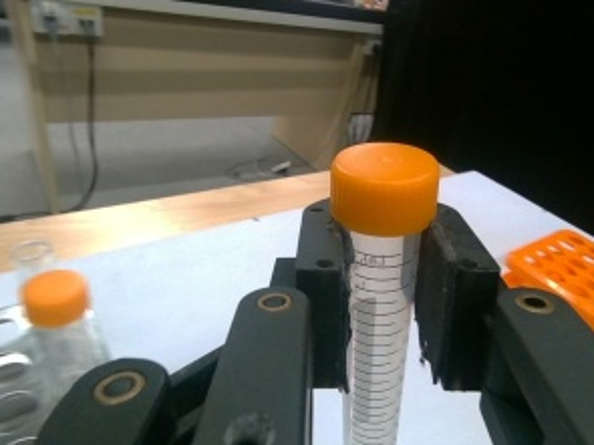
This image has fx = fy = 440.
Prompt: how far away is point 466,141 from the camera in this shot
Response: about 55.6 in

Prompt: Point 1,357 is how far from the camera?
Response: about 7.8 in

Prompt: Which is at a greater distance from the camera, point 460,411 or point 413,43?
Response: point 413,43

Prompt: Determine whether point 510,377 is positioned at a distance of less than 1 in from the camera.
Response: no

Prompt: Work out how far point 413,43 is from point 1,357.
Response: about 56.8 in

